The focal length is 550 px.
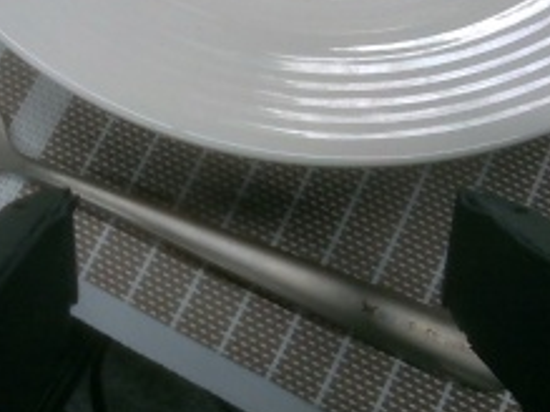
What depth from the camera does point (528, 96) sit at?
0.368 ft

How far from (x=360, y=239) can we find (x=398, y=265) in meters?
0.011

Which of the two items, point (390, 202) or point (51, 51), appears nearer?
point (51, 51)

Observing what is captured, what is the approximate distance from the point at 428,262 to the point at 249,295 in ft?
0.147

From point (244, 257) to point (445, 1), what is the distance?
7.5cm

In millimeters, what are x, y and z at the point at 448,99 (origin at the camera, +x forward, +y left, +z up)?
(114, -34, 22)

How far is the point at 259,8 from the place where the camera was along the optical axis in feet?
0.425

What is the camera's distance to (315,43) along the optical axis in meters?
0.122

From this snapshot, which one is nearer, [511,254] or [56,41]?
[511,254]

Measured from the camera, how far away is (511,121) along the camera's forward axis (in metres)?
0.110

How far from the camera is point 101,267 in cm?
13.2

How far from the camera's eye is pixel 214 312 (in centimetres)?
13.3

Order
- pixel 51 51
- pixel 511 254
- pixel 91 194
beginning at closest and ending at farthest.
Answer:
pixel 511 254, pixel 51 51, pixel 91 194

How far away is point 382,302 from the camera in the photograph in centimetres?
13.1

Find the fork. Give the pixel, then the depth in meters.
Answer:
(207, 247), 0.130 meters

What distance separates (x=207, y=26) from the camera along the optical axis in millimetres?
120

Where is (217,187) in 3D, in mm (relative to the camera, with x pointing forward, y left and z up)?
(137, 15, 5)
